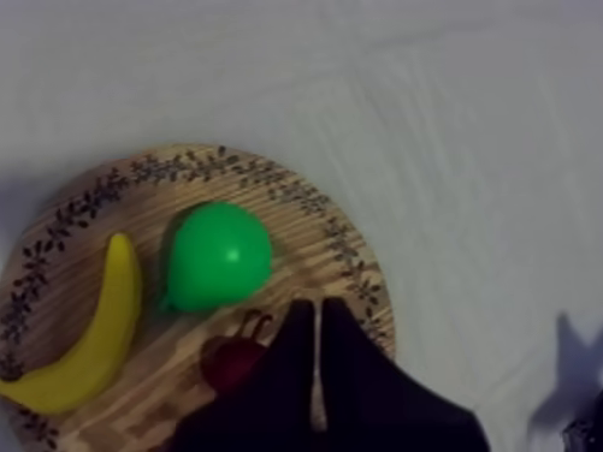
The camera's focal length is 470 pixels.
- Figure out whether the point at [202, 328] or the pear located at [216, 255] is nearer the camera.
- The pear located at [216, 255], it seems.
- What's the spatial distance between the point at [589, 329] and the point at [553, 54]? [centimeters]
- roughly 34.5cm
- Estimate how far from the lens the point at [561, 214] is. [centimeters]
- 46.9cm, roughly.
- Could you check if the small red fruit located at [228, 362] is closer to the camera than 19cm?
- nope
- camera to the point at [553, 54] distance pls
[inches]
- 19.7in, roughly.
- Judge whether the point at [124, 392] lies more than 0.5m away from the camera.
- nope
